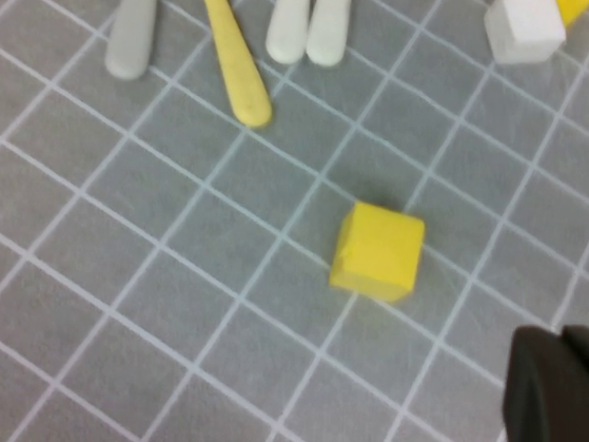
The real width of the yellow cube @ (379, 250) is roughly 4.1 cm.
